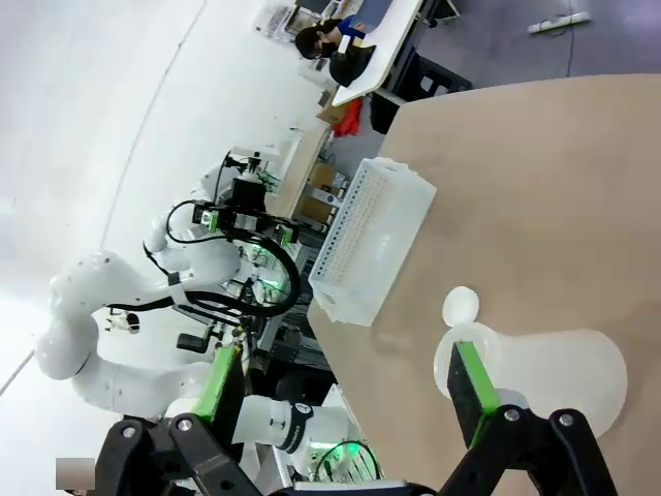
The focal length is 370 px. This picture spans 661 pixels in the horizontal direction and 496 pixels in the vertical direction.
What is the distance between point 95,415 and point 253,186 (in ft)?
9.027

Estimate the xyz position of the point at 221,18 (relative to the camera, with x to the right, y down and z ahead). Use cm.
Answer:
(-129.4, -269.9, 357.0)

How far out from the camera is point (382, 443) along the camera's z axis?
0.491 meters

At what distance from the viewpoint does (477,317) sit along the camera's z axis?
16.74 inches

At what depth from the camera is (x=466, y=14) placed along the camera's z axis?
8.207 ft

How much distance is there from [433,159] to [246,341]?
1657 mm

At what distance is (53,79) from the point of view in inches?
118.24

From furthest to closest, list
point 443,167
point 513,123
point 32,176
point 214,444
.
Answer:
point 32,176 → point 443,167 → point 513,123 → point 214,444

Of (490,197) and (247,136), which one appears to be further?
(247,136)

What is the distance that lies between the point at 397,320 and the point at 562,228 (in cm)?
30.6

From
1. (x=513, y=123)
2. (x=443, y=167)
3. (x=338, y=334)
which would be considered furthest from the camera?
(x=338, y=334)

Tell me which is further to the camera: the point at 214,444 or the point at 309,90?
the point at 309,90

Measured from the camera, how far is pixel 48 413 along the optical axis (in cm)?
195.6

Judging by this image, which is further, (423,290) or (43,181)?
(43,181)

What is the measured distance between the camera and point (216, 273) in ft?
2.177

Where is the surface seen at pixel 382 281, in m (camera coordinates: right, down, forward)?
(0.083, 0.049, 0.630)

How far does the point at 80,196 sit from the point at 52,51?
5.885ft

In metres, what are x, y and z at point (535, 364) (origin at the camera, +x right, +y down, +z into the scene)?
(0.125, 0.069, 0.201)

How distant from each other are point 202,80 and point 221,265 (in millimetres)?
3832

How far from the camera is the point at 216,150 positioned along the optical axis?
4.003m

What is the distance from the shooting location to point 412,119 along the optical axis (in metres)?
0.786

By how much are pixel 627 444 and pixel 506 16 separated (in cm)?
265.3

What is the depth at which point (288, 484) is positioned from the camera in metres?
0.870
